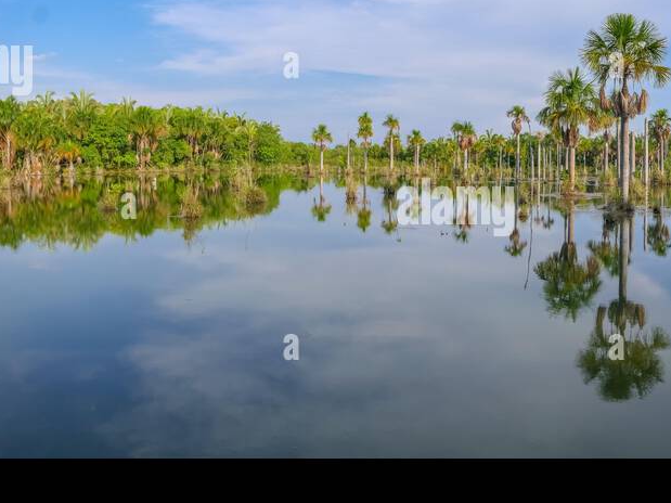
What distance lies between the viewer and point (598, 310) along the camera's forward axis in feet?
49.6

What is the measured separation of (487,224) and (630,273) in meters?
13.5

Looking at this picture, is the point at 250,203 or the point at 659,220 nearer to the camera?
the point at 659,220

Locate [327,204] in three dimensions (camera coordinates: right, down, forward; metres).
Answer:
(-0.34, -2.68, 47.33)

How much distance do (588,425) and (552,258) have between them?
14.5m

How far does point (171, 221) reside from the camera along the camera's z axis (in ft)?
114

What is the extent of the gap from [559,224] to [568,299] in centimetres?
1712

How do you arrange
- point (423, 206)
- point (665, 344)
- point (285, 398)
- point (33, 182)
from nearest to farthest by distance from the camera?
1. point (285, 398)
2. point (665, 344)
3. point (423, 206)
4. point (33, 182)

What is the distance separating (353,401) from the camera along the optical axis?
980cm

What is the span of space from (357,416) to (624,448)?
2.94 meters

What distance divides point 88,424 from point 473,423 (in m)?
4.15

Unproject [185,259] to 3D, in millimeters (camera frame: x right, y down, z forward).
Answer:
(-3981, 223, 23202)

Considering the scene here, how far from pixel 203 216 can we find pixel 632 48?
22.5 m

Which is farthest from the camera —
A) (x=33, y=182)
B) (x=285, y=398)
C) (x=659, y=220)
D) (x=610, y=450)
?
(x=33, y=182)

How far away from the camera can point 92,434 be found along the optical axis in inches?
354

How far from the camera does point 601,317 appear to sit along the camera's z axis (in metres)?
14.5

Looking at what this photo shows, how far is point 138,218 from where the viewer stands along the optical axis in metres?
36.3

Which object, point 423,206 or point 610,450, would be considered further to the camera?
point 423,206

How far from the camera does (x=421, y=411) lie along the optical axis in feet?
30.4

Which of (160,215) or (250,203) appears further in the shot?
(250,203)

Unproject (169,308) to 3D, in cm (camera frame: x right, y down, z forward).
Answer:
(-308, 108, 1620)

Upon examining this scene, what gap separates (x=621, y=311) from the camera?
48.9 ft

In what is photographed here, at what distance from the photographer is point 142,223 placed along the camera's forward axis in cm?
3380
